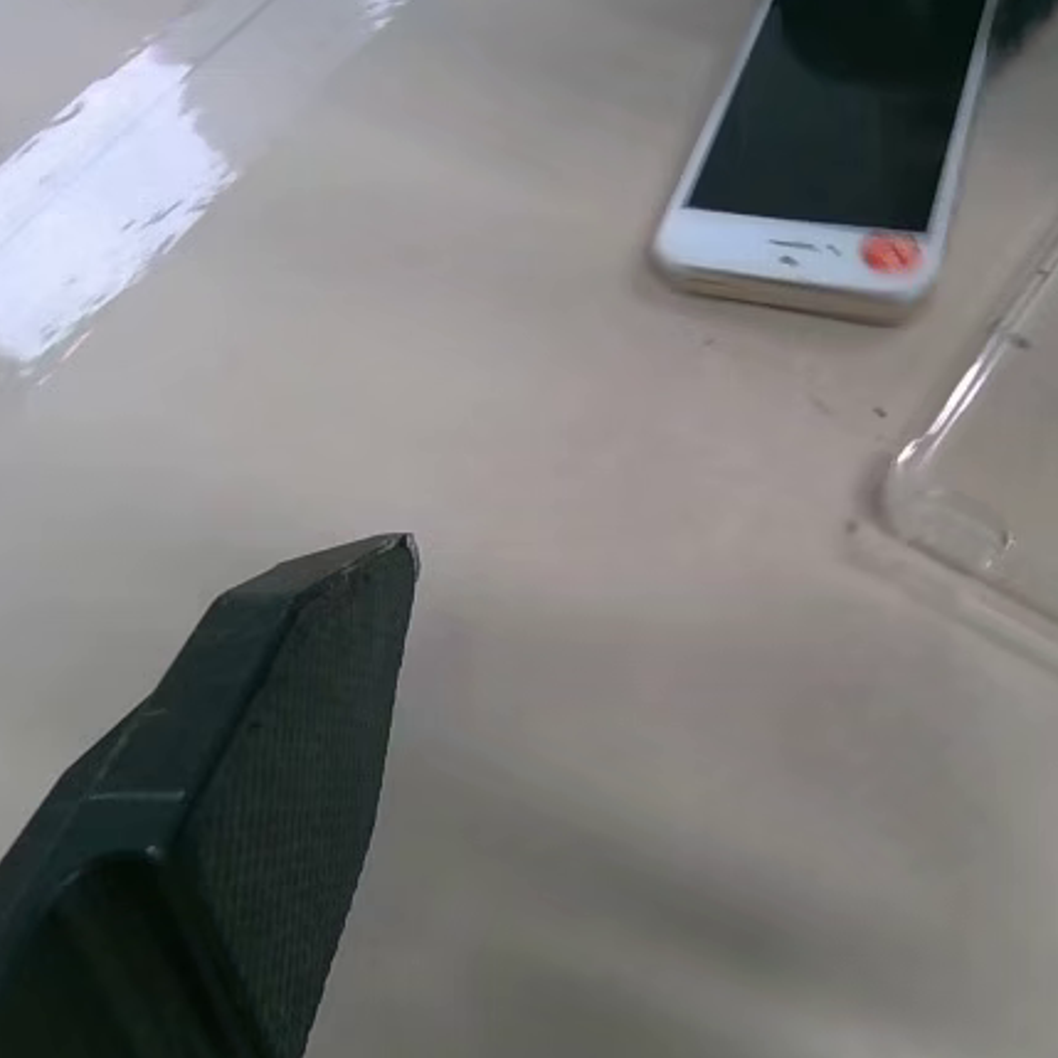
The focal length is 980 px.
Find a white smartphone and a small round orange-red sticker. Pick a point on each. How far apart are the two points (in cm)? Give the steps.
White smartphone: at (815, 196), depth ≈ 18.8 cm
Small round orange-red sticker: at (886, 252), depth ≈ 17.9 cm
Gap in the image plane ≈ 1.8 cm
Depth gap = 18.8 - 17.9 = 0.9 cm
Straight-line distance = √(gap in the image plane² + depth gap²) = √(1.8² + 0.9²) = 2.0 cm
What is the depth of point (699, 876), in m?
0.124
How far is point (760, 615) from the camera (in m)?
0.148
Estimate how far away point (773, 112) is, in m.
0.202
